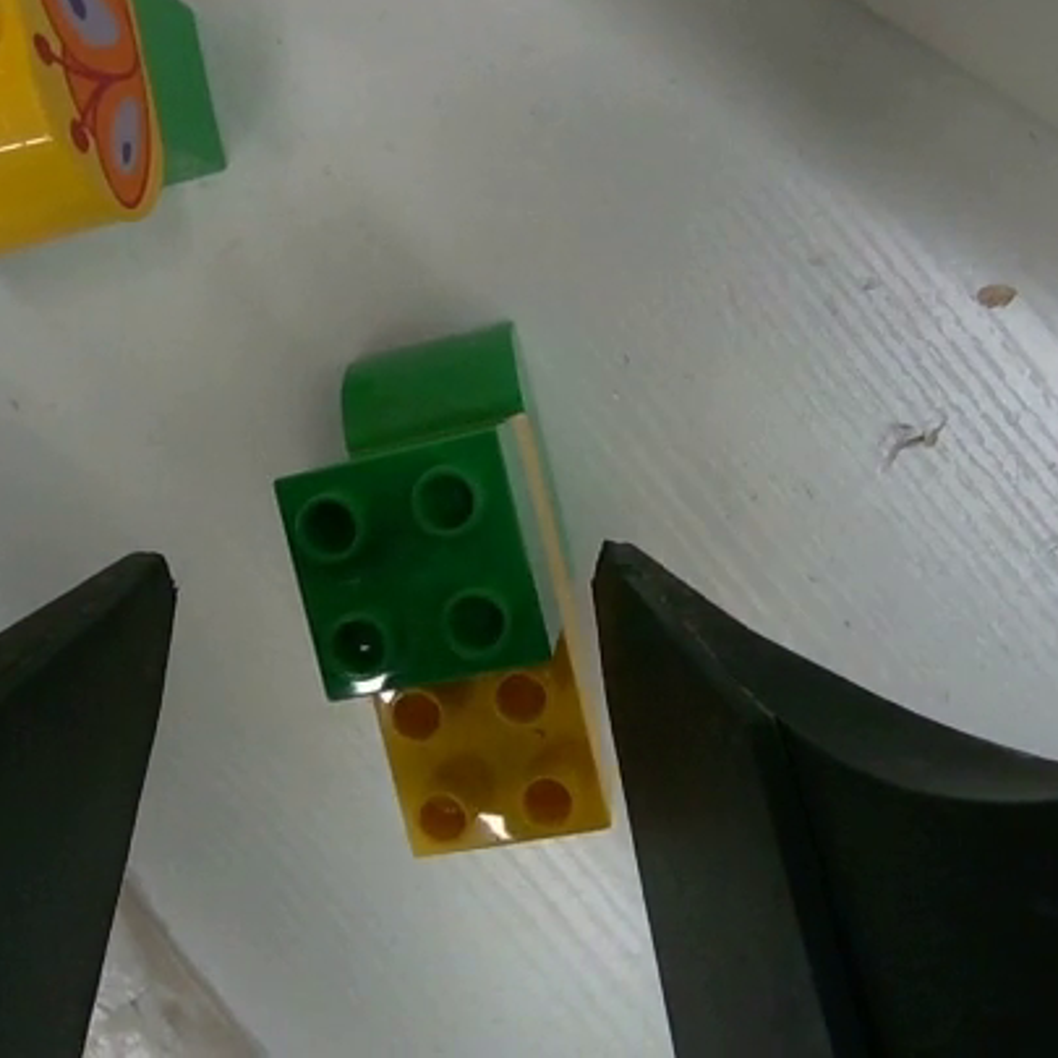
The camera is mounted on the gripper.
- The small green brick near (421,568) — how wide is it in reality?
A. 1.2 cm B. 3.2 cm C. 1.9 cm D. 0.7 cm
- B
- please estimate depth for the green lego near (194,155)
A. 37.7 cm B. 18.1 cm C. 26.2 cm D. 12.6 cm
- B
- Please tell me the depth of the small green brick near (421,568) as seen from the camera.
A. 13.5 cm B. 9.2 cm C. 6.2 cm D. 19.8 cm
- A
